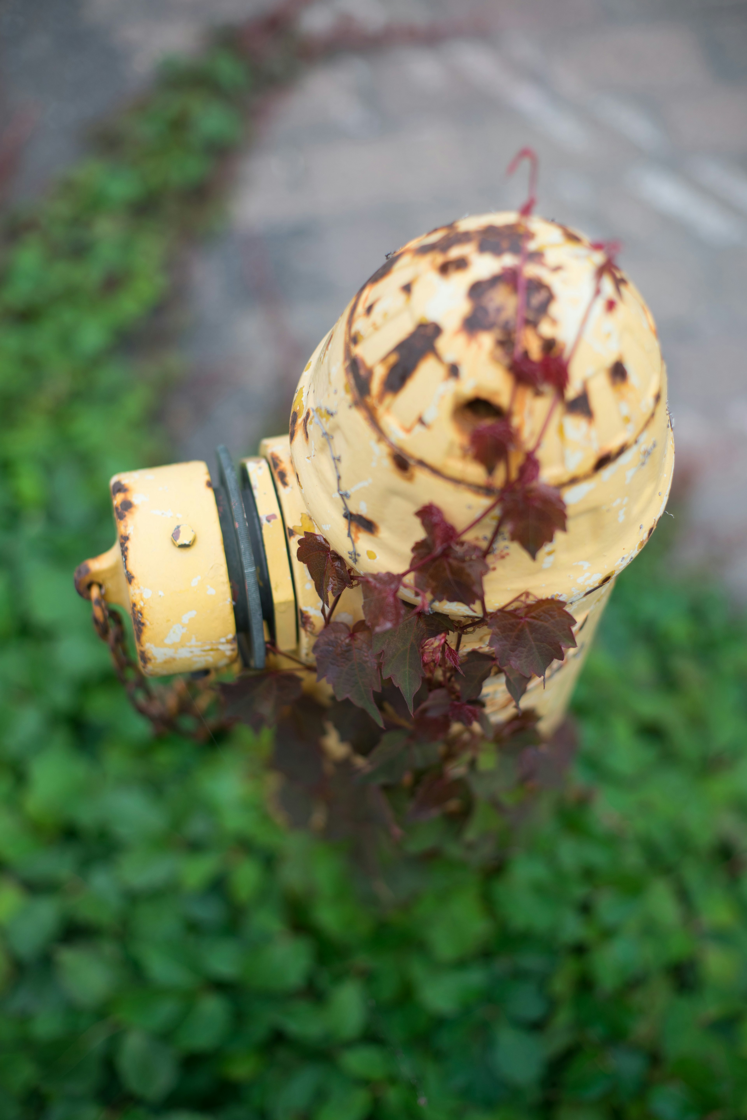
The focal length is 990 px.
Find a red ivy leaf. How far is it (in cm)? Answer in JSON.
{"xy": [532, 508], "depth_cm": 44.0}
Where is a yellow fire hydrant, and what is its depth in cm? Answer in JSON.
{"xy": [417, 459], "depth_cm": 45.0}
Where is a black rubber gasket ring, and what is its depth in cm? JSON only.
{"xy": [244, 556], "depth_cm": 54.9}
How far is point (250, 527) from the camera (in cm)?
56.3
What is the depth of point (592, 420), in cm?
44.3
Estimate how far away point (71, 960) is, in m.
0.788
